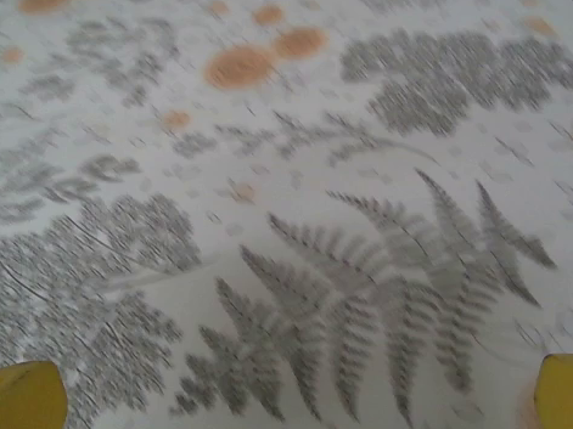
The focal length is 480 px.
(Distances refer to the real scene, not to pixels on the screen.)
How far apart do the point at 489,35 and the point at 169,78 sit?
0.191 metres

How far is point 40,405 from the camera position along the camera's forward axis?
0.288ft

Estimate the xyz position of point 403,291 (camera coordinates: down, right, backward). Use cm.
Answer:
(3.0, 4.6, -18.8)

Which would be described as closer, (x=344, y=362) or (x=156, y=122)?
(x=344, y=362)

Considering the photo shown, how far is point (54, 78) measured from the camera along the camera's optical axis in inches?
11.47

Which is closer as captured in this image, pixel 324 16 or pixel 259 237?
pixel 259 237

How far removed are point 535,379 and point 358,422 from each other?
0.210 ft

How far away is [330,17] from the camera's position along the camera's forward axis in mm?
301

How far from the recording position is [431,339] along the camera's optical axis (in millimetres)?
176

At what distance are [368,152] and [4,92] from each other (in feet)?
0.734

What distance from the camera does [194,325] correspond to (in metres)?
0.189

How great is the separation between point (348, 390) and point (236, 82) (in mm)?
180

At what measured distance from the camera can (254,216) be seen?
0.216 meters

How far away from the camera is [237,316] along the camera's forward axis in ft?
0.620

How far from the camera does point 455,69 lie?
26.0cm

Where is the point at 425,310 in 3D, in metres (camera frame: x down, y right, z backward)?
(0.037, 0.053, -0.183)

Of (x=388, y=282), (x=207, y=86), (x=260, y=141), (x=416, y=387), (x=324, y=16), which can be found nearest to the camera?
(x=416, y=387)

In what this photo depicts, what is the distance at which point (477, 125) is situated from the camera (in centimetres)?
23.5

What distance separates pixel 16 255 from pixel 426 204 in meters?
0.186

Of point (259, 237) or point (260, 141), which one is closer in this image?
point (259, 237)

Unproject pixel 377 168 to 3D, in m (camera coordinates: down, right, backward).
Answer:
(-0.022, 0.043, -0.225)

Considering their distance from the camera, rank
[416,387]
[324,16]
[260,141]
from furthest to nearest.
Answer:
1. [324,16]
2. [260,141]
3. [416,387]

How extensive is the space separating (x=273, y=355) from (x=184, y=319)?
1.55 inches
